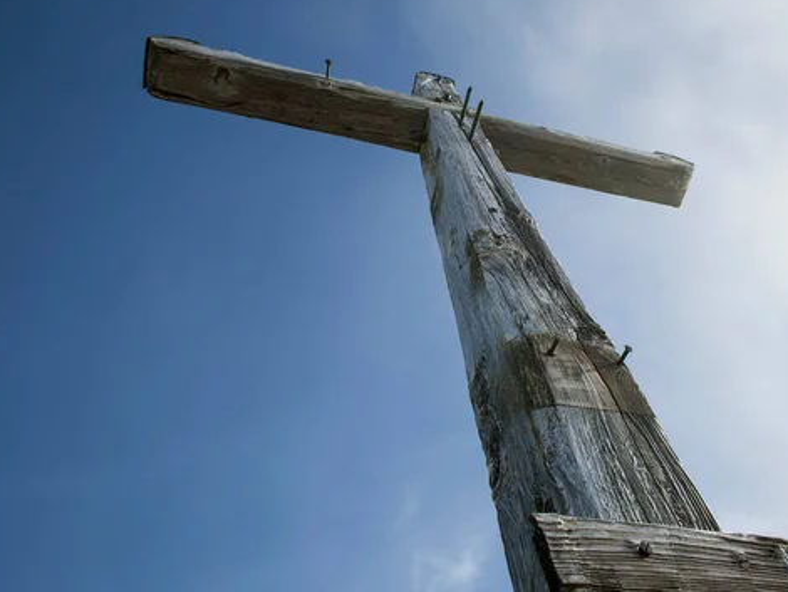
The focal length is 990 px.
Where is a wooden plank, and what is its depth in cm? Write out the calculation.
Location: (396, 118)
Opposite edges: (145, 62), (688, 183)
Size in the image = sqrt((688 - 145)**2 + (183 - 62)**2) = 556 px
Real size ~ 165.0 cm
Distance = focal length * real size / size in the image = 990 * 165.0 / 556 = 293.8 cm
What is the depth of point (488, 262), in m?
2.075
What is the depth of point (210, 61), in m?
2.814
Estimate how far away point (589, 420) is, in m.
1.714
